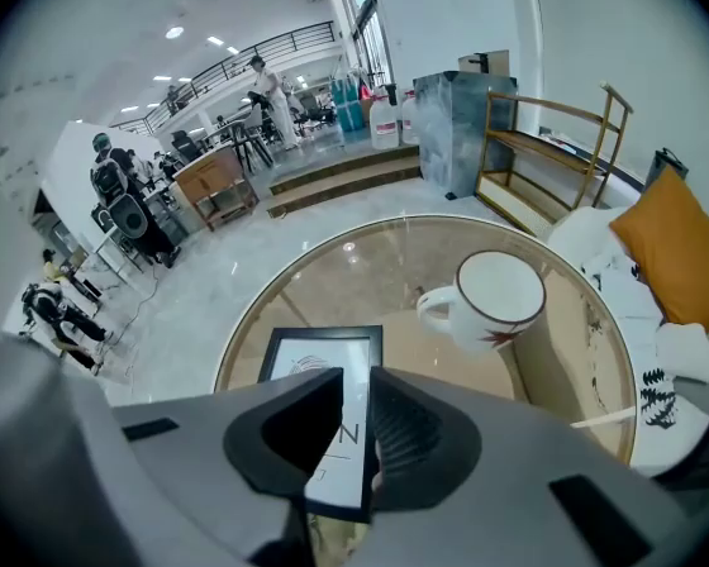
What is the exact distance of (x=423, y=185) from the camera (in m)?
1.37

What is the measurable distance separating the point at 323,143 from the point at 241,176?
1308mm

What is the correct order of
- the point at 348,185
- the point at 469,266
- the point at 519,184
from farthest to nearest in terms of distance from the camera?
the point at 348,185 → the point at 519,184 → the point at 469,266

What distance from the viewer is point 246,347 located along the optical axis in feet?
0.98

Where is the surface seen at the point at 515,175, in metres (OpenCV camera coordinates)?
(1.107, -0.738, 0.952)

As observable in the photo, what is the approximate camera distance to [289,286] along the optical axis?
0.36m

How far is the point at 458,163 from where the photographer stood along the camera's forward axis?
0.97 metres

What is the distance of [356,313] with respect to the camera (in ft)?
1.58

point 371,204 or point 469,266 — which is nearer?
point 469,266

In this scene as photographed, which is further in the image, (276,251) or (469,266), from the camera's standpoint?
(276,251)

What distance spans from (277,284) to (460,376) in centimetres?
43.6

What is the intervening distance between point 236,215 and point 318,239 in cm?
146.0

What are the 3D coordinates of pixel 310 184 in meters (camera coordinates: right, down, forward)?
(-0.424, -0.950, 1.681)

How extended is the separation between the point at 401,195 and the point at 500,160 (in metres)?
0.75

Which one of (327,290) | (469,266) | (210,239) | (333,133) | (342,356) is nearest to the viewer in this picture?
(469,266)

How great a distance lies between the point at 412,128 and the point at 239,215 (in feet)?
6.74

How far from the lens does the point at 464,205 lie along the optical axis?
1096 mm

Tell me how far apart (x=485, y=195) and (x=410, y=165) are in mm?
762

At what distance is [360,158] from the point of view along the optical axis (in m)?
1.61

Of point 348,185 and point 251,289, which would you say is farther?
point 348,185

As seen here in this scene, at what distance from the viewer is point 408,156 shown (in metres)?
1.62

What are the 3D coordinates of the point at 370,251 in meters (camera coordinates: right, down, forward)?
(0.034, -0.070, 0.408)

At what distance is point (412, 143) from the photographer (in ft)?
5.28
